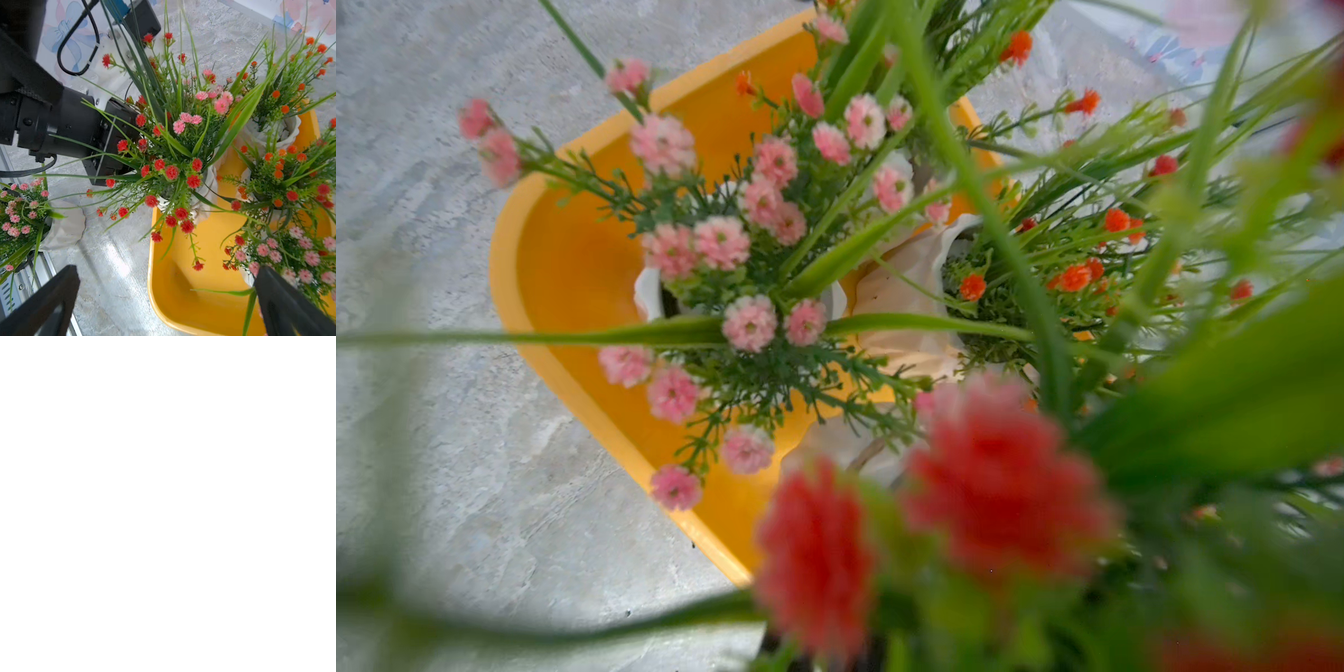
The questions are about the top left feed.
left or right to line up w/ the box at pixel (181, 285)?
right

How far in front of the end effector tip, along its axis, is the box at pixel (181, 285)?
0.147 m

